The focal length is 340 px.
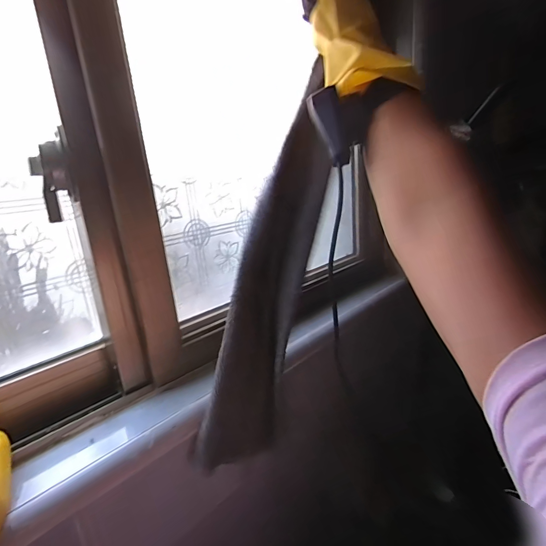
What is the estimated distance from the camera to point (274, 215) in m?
0.396

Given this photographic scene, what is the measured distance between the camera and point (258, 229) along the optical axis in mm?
390

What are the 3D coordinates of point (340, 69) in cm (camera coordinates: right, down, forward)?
(7.2, -21.6, 35.7)

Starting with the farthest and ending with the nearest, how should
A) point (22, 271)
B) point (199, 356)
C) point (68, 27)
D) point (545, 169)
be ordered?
point (545, 169) → point (199, 356) → point (22, 271) → point (68, 27)

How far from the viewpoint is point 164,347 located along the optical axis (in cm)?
36.1

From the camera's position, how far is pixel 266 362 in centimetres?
36.1

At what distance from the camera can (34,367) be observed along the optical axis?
331 mm

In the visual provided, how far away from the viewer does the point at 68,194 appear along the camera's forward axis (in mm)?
301

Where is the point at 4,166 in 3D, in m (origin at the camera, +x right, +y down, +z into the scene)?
(-0.233, -0.092, 0.291)

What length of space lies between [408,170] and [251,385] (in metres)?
0.255

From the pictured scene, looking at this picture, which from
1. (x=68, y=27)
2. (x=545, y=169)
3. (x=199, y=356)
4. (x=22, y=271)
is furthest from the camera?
(x=545, y=169)

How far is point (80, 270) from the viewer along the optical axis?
343 mm

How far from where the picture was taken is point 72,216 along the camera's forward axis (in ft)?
1.084

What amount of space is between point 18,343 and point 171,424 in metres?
0.162

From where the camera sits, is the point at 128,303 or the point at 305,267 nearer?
the point at 128,303

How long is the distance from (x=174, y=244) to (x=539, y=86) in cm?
105.0

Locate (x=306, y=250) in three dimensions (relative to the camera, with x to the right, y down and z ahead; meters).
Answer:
(0.038, -0.026, 0.382)

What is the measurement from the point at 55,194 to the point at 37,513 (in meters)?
0.250

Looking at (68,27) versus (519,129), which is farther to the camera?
(519,129)

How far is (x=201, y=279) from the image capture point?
411 mm

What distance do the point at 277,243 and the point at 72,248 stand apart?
0.211m

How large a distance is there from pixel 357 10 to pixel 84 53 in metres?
0.288
